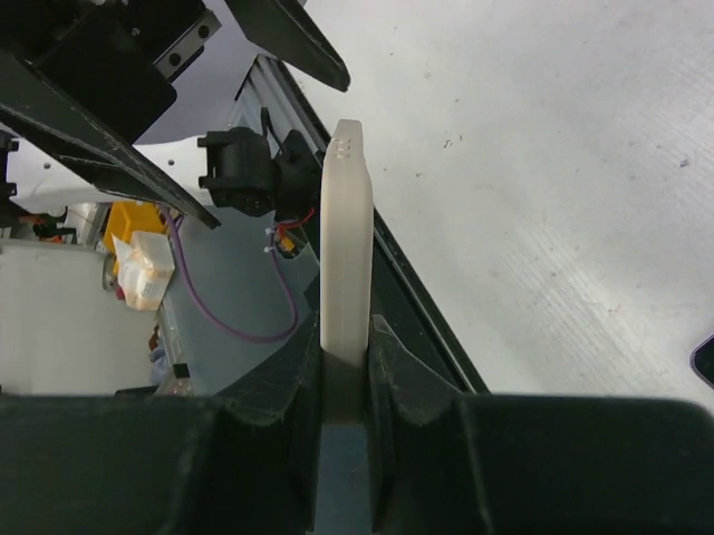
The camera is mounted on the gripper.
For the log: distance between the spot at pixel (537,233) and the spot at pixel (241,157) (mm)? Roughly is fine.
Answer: About 312 millimetres
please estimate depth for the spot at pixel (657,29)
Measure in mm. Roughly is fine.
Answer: About 307 millimetres
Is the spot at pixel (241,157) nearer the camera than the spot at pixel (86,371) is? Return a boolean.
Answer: True
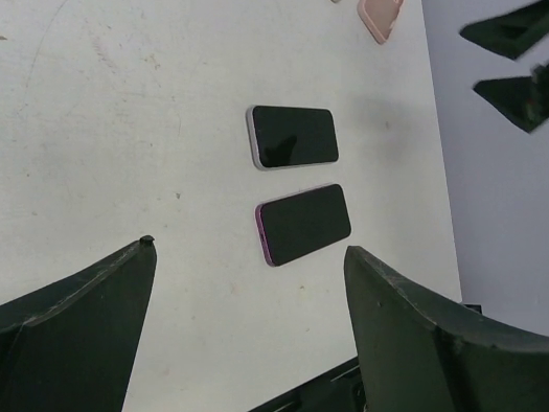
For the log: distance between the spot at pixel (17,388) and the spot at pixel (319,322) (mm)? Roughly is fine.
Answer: About 451 millimetres
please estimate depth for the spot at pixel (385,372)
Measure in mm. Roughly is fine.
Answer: About 100 millimetres
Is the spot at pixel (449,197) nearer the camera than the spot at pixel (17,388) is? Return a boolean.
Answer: False
